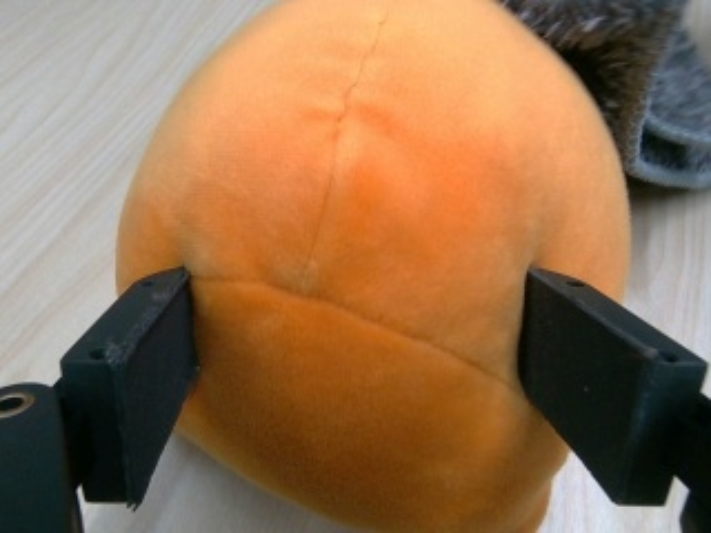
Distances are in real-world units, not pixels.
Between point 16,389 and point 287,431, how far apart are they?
0.05 metres

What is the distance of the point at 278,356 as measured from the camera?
8.7cm

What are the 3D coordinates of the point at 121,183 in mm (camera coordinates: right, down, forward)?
(-107, -38, 211)

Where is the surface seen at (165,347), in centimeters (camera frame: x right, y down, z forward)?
(-3.1, 1.3, 7.7)

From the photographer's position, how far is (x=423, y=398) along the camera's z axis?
0.281 feet

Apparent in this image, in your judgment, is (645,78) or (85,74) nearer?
(645,78)

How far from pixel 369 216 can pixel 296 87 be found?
0.03 meters

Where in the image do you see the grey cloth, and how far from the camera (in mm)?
(663, 112), 204 mm

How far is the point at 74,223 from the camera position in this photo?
19.7cm

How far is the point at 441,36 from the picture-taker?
9.0 cm

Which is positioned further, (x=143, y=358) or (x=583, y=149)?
(x=583, y=149)

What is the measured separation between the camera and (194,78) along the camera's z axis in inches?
3.81

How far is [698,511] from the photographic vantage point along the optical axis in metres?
0.07

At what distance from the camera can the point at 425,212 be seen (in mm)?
83

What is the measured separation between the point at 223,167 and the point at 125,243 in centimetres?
3.3

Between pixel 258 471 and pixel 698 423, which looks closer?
pixel 698 423

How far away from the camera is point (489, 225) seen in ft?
0.28

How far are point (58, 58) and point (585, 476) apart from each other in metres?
0.34
